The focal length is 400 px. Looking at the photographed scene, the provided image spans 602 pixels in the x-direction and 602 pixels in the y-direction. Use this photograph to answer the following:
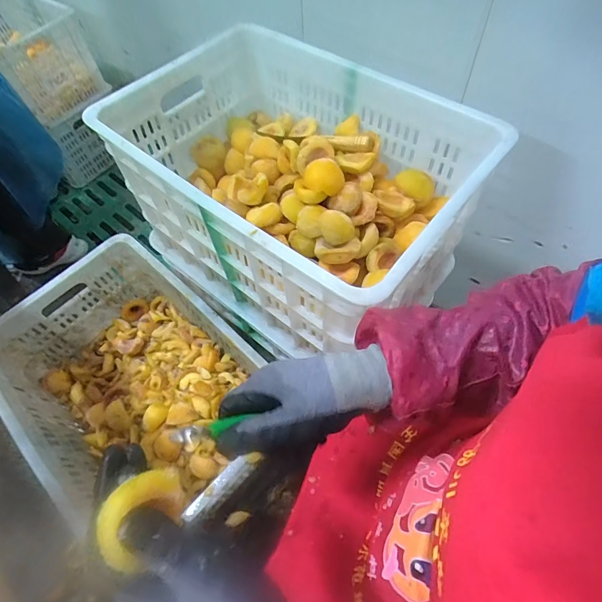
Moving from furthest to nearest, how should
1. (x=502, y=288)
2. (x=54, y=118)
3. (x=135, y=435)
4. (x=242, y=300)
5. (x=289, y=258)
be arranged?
(x=54, y=118)
(x=135, y=435)
(x=242, y=300)
(x=289, y=258)
(x=502, y=288)

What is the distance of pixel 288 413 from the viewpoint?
0.313 meters

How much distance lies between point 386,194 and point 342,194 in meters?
0.084

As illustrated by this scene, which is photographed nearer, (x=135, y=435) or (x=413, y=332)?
(x=413, y=332)

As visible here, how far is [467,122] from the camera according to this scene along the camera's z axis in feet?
1.810

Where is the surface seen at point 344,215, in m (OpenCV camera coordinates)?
(0.065, -0.127, 0.584)

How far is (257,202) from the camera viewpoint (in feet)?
2.093

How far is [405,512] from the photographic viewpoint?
15.74 inches

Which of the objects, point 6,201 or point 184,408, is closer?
point 184,408

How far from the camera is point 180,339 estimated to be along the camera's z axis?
88.6cm

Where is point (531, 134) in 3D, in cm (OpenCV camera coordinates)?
(39.1, -28.3, 67.2)

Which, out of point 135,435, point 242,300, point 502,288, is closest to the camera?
point 502,288

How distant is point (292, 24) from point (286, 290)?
74.9 cm

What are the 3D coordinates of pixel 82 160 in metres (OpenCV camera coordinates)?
(-0.953, -0.612, 1.720)

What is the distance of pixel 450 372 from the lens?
0.320 m

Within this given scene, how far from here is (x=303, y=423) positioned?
31.3 cm

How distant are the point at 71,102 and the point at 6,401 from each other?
1359 millimetres

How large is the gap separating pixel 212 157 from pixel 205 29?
27.22 inches

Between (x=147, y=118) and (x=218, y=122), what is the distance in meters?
0.161

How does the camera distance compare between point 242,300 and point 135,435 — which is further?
point 135,435

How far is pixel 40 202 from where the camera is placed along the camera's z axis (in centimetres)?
140.3

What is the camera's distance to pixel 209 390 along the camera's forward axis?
0.780m

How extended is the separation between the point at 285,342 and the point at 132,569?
1.501 ft
